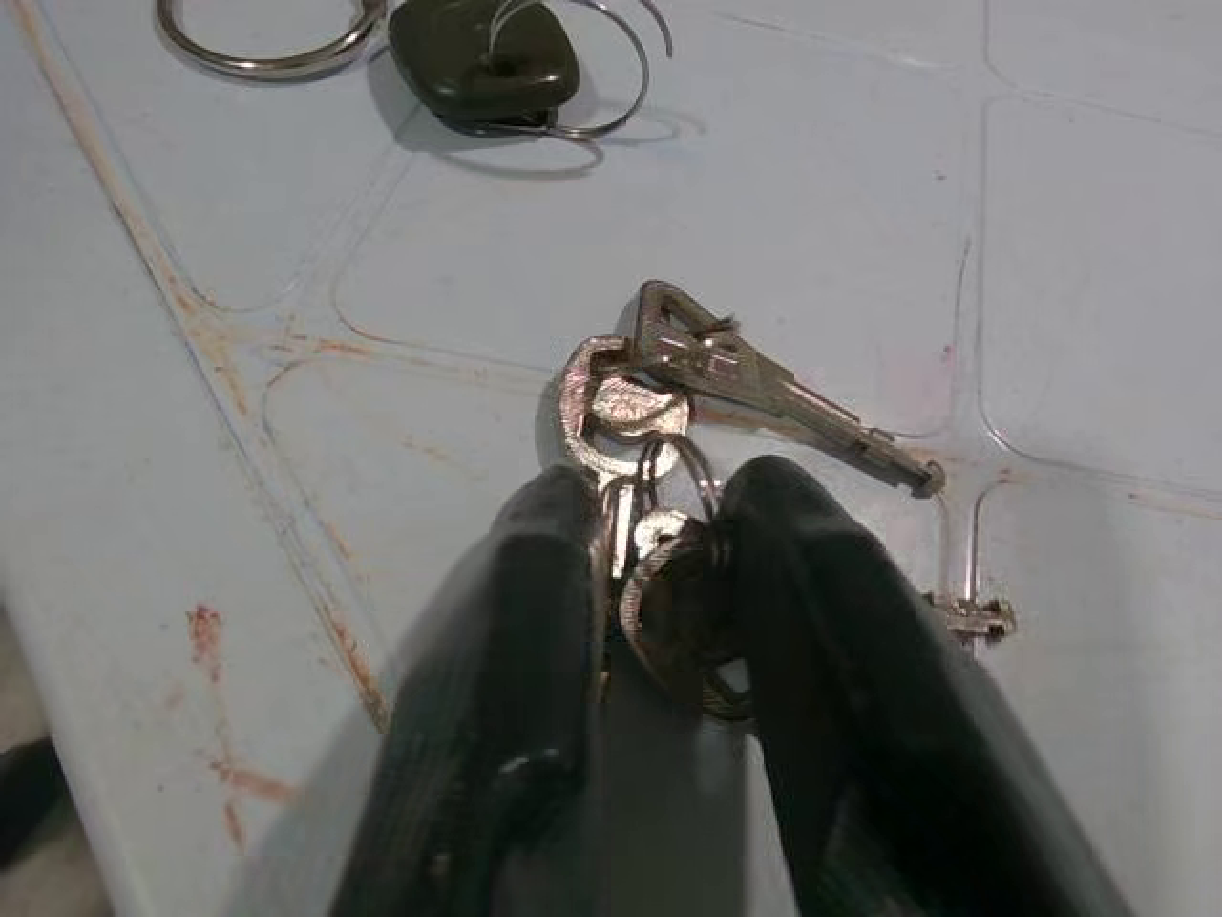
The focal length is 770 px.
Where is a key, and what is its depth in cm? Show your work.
Position in the image: (516, 86)
Opposite edges: (400, 67), (577, 67)
Apparent size = 577 − 400 = 177 px
True size ≈ 3.2 cm
Depth = focal length × true size / apparent size = 770 × 3.2 / 177 = 13.9 cm
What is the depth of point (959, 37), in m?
0.191
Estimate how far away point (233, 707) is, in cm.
9.1
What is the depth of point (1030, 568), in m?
0.117
